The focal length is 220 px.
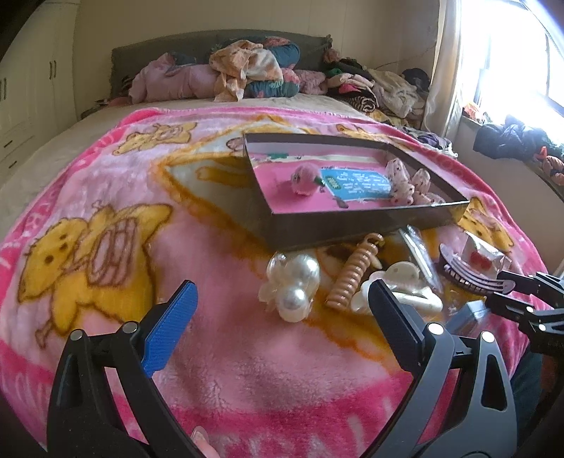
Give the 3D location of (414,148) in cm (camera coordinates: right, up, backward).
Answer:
(39.2, 22.4, -52.6)

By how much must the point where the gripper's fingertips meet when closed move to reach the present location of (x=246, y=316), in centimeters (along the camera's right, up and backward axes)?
(-2.4, -2.9, -1.0)

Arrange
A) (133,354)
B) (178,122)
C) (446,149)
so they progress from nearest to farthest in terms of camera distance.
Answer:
(133,354) < (178,122) < (446,149)

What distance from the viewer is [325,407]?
3.78 inches

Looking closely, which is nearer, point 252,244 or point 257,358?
point 257,358

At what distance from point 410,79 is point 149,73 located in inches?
88.44

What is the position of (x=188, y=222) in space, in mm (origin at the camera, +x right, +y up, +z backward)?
(-93, 2, -204)

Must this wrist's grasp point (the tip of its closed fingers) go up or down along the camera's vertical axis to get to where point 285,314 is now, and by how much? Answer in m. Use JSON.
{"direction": "down", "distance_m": 0.021}

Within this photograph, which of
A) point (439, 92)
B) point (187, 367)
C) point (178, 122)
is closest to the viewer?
point (187, 367)

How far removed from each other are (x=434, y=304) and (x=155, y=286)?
22.2cm

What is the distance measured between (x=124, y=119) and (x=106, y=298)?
0.657 meters

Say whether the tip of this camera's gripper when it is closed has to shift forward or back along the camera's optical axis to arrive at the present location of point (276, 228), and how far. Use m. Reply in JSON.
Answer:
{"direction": "forward", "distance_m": 0.037}

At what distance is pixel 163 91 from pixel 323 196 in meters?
1.343

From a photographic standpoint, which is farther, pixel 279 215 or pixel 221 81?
pixel 221 81

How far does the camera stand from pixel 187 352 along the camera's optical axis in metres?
0.116

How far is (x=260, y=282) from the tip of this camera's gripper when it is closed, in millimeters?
38

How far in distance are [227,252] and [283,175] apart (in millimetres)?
155

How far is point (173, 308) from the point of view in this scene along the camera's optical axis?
8.2cm

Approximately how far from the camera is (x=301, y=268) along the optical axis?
0.454 feet

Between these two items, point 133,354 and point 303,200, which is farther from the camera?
point 303,200

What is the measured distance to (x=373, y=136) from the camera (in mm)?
572

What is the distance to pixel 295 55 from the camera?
1.114 meters

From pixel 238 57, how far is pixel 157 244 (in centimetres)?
118.1

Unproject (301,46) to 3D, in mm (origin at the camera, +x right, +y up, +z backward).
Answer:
(191, 1649, -1508)

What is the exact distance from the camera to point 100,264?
5.83 inches

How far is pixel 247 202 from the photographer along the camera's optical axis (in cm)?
24.2

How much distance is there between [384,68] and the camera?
1.683 meters
